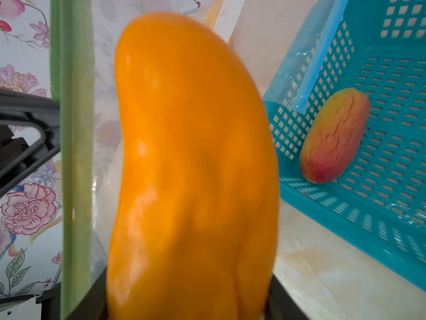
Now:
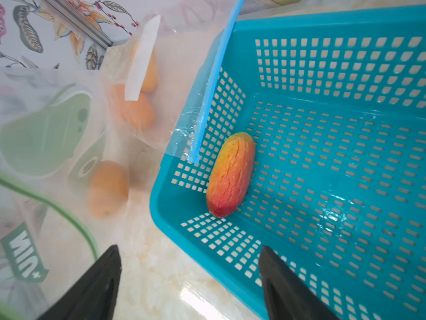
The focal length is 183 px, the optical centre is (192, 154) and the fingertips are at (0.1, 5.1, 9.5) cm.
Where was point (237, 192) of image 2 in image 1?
[346, 154]
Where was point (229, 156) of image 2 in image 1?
[338, 112]
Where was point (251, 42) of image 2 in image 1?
out of view
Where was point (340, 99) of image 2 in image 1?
out of view
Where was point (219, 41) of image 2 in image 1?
out of view
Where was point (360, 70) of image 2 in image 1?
out of view
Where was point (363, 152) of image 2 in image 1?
out of view
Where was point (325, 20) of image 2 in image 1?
out of view
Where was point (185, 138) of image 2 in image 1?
[290, 84]
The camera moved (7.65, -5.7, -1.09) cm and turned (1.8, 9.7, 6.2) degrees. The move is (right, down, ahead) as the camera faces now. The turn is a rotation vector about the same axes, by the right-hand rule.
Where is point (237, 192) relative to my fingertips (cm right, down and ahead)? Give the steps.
Same point in image 1: (346, 154)
Lens distortion: small
Corrected for the turn = (346, 154) rotated by (-1.8, -9.7, -6.2) degrees = (299, 146)
Parallax in x = 299 - 237 = 62 px
Pixels from centre = 299 - 192 = 107 px
Depth = (focal length · move right - pixels from centre · move ahead) / parallax = (183 · 7.65 - 107 · (-1.09)) / 62 = (1399.95 - (-116.63)) / 62 = 1516.58 / 62 = 24.5 cm
Right of the camera ≈ 6.0 cm
Down from the camera ≈ 4.7 cm
Offset = (right, down, depth) - fingertips = (6.0, 4.7, 24.5) - (0.1, 5.1, 9.5) = (5.9, -0.4, 15.0) cm
Would the fingertips close on that exact spot? no
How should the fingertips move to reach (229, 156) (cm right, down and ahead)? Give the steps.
Same point in image 1: (338, 112)
Lens distortion: small
Corrected for the turn = (338, 112) rotated by (-1.8, -9.7, -6.2) degrees = (288, 110)
Parallax in x = 288 - 229 = 59 px
Pixels from centre = 288 - 192 = 96 px
Depth = (focal length · move right - pixels from centre · move ahead) / parallax = (183 · 7.65 - 96 · (-1.09)) / 59 = (1399.95 - (-104.64)) / 59 = 1504.59 / 59 = 25.5 cm
Right of the camera = (x - centre x) · depth / focal length = (229 - 192) · 25.5 / 183 = 5.2 cm
Down from the camera = (y - centre y) · depth / focal length = (156 - 154) · 25.5 / 183 = 0.3 cm
Offset = (right, down, depth) - fingertips = (5.2, 0.3, 25.5) - (0.1, 5.1, 9.5) = (5.1, -4.8, 16.0) cm
Would the fingertips close on that exact spot? no
